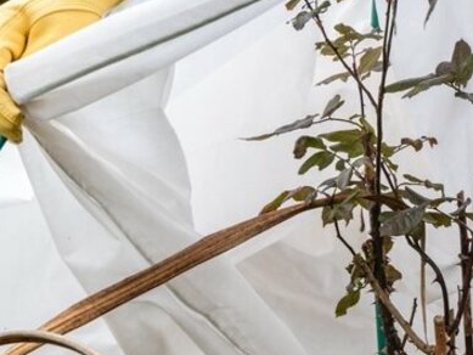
What's the depth to the green leaf @ [285, 129], in centimeters? 216 cm
Need the green leaf @ [285, 129]'s length. Measure in centimeters. 9 cm
